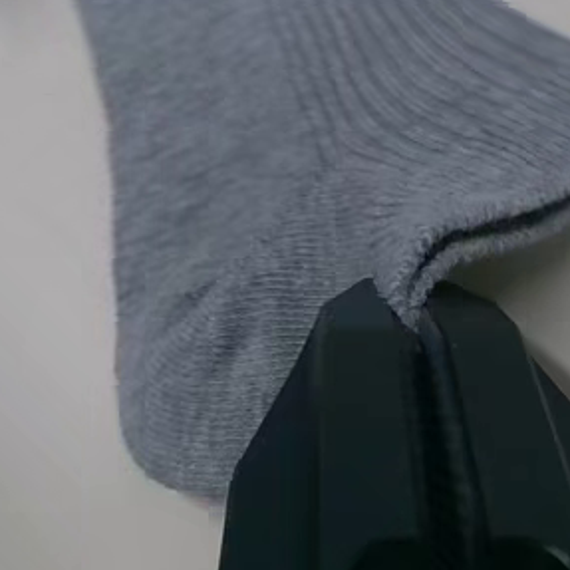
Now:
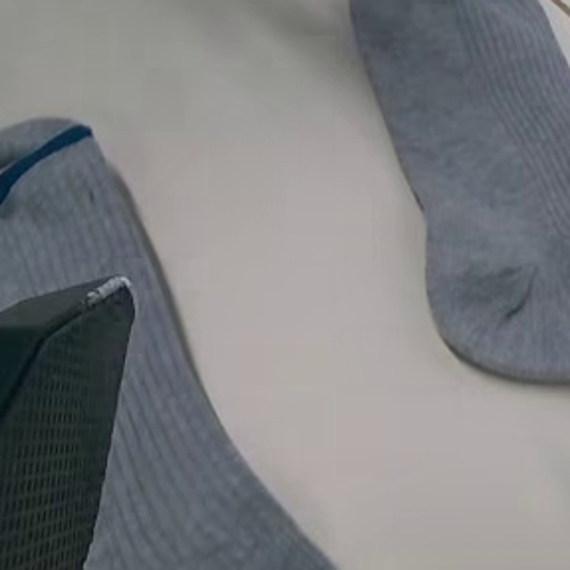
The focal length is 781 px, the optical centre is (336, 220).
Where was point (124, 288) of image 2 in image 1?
on the gripper
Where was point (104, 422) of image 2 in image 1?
on the gripper
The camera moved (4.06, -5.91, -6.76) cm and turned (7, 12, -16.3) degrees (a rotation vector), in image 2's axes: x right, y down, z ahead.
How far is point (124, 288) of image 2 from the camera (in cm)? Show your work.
Match in image 1: it moves with the camera, so can't triangulate
Depth by eye ~ 10.2 cm
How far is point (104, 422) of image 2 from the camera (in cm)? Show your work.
Match in image 1: it moves with the camera, so can't triangulate
Depth by eye ~ 9.3 cm
